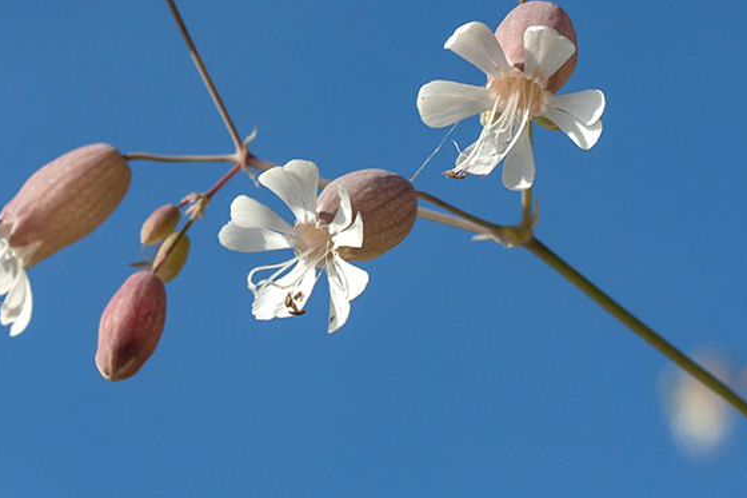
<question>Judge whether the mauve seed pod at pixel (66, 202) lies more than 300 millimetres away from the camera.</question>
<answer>nope</answer>
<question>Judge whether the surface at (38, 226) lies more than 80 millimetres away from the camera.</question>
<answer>yep</answer>
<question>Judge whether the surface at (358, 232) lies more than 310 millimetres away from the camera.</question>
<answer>nope</answer>
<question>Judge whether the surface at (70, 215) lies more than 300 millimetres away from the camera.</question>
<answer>nope</answer>
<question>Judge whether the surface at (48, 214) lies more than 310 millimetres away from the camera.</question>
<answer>nope</answer>
